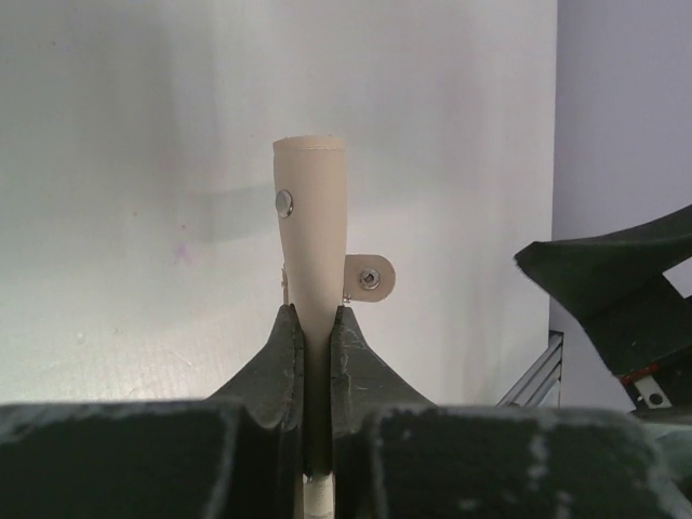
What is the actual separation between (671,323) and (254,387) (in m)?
0.240

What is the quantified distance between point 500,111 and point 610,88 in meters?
0.250

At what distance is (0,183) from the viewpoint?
6.07 inches

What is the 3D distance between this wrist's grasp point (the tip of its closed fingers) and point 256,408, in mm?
77

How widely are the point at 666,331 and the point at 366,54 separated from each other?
0.777 feet

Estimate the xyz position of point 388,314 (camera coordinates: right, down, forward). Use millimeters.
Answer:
(32, 42, 355)

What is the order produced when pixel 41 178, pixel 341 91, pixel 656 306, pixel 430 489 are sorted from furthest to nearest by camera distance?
pixel 341 91 → pixel 656 306 → pixel 41 178 → pixel 430 489

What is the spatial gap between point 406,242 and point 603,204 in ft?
1.449

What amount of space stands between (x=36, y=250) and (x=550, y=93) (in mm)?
630

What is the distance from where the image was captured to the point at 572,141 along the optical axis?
67.0cm

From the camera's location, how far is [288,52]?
9.98 inches

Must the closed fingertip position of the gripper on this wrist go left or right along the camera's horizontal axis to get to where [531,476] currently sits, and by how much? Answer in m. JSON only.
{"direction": "right", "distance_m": 0.021}

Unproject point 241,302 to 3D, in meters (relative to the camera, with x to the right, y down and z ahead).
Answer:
(-0.055, 0.023, 0.243)

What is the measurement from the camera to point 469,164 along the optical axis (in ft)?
1.455

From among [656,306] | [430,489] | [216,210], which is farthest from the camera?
[656,306]

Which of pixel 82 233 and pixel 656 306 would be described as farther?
pixel 656 306

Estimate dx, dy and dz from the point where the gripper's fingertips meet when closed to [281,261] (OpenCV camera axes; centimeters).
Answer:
(-2.8, -1.7, 11.3)

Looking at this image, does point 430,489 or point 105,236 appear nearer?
point 430,489

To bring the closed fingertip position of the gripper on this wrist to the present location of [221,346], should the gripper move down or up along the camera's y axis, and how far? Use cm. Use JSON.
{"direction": "down", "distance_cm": 2.6}

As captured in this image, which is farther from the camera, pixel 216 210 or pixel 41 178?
pixel 216 210

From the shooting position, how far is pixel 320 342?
115 mm

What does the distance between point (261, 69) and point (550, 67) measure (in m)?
0.504

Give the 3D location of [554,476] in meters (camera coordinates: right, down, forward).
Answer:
(0.014, 0.014, 0.031)

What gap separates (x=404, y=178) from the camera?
0.356 meters

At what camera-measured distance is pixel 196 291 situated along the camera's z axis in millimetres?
220

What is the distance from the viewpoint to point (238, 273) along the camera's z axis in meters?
0.239

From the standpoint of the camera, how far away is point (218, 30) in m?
0.218
